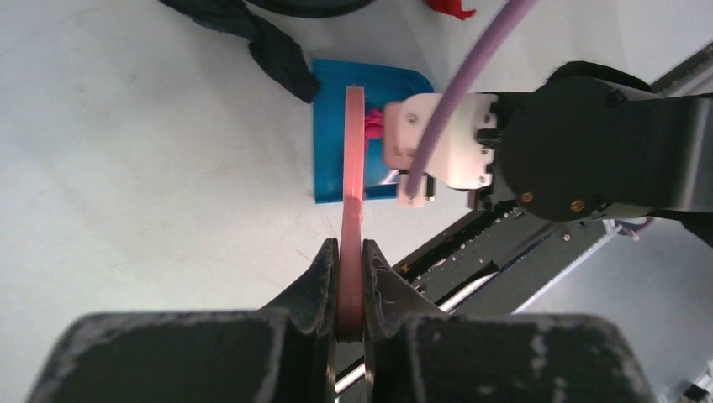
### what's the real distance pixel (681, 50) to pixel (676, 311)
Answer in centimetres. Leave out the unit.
40.4

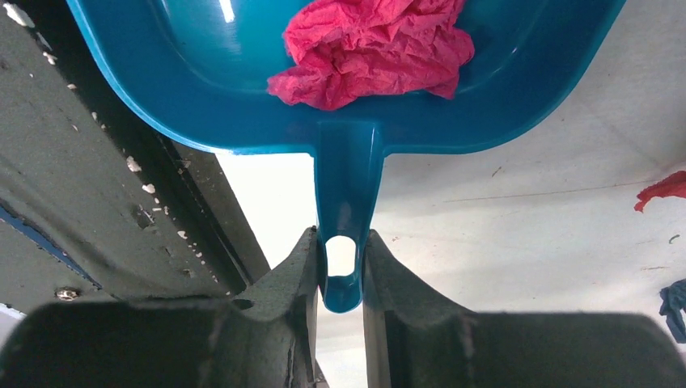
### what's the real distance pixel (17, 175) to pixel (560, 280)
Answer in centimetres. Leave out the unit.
31.5

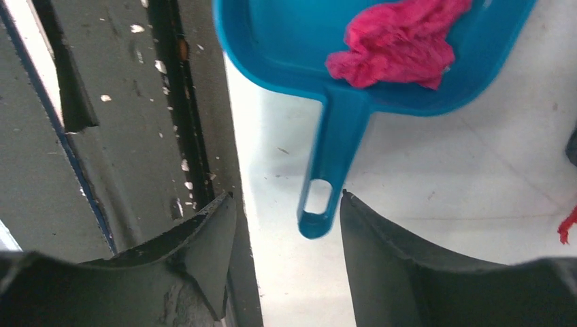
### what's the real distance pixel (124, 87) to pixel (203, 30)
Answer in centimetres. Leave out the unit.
4.7

